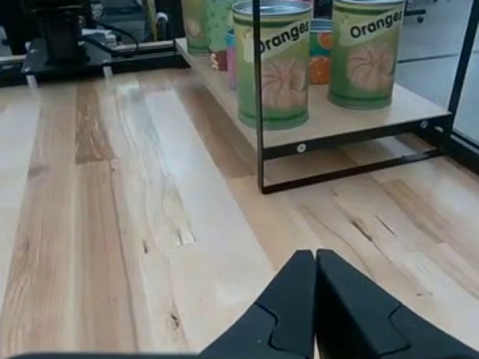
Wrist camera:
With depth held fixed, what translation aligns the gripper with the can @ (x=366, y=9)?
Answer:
Right by 2.9 inches, up by 3.1 inches.
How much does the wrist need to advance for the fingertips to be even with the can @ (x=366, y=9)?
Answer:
12.7 inches.
